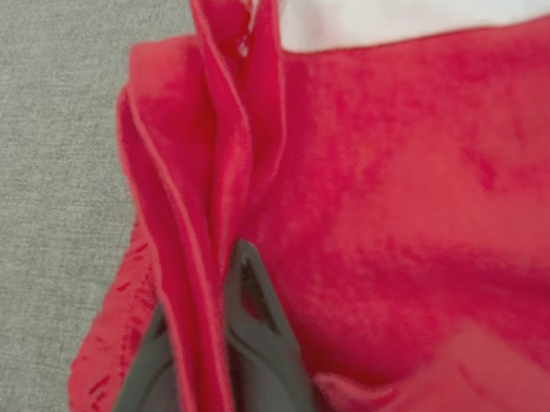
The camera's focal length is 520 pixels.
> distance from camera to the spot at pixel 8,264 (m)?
Its depth is about 0.162 m.
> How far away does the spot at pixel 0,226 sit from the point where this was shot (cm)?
Somewhere near 16.9 cm.
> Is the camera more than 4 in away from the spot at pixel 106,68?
yes
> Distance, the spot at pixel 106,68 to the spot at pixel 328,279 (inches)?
It comes to 5.0 in.
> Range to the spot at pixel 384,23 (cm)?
Close to 16.5 cm.
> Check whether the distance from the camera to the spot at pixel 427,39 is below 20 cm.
yes
